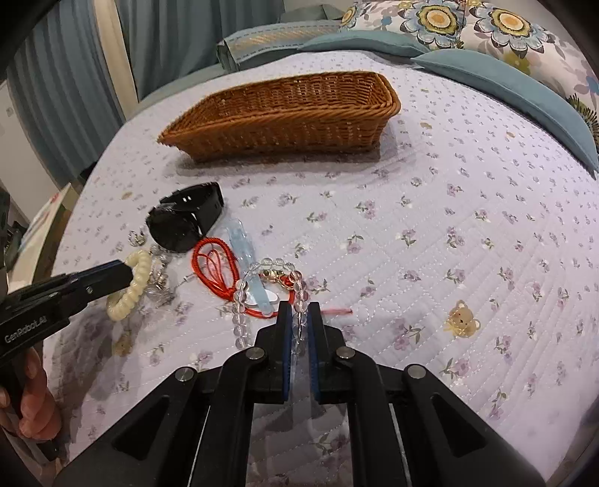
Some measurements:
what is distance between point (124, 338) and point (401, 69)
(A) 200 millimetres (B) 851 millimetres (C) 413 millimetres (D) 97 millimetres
B
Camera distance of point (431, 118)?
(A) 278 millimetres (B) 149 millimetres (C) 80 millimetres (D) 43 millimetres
A
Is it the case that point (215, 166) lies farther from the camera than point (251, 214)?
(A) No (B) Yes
B
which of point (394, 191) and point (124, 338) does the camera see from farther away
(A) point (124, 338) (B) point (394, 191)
B
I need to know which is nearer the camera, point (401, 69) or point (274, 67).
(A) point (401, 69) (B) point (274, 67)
A
